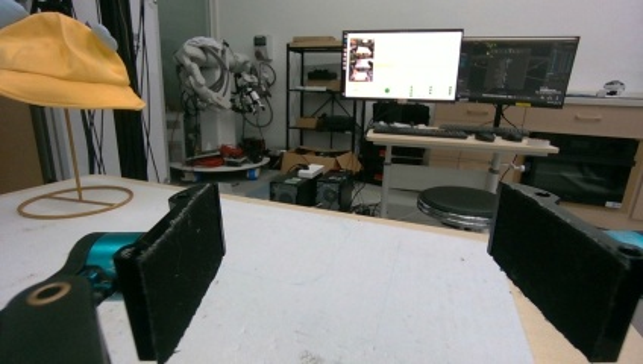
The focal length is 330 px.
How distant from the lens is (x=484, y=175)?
1.792 meters

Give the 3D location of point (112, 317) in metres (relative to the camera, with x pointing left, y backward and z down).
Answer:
(0.183, -0.288, 0.120)

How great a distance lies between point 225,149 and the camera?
3.110 m

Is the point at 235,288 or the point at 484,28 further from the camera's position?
the point at 484,28

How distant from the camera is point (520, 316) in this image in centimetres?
31.2

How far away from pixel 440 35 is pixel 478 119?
927 mm

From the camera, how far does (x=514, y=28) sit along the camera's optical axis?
2.611m

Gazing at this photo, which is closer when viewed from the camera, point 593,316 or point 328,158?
point 593,316

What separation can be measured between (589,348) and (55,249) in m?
0.511

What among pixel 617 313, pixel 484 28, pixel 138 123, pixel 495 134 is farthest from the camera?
pixel 484 28

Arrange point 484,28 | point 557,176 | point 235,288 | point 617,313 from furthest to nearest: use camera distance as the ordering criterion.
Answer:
point 484,28, point 557,176, point 235,288, point 617,313

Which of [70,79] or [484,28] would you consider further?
[484,28]

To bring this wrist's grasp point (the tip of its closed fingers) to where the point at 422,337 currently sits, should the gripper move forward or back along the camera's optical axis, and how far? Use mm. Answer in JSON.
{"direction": "forward", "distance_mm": 168}

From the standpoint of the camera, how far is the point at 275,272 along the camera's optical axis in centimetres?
37.2

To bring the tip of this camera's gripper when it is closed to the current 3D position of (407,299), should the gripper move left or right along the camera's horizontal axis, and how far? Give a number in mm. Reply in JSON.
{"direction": "right", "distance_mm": 77}

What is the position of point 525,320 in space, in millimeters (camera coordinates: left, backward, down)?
(-191, -306, 130)

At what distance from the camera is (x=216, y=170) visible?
2925 millimetres

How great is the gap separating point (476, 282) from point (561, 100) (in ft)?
5.335

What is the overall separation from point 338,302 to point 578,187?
2597 mm

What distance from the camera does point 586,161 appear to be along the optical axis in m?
2.189

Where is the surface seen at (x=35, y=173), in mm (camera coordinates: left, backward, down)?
(1577, -1805, -43)

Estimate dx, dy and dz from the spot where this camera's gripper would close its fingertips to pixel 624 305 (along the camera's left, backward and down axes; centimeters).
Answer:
(-4.8, 5.1, 1.7)

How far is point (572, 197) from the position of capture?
2.266m

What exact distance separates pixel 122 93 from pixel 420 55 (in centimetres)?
154.2

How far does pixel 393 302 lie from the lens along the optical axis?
32.4cm

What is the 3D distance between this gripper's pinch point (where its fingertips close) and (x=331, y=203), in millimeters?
1815

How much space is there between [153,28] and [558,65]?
2324 millimetres
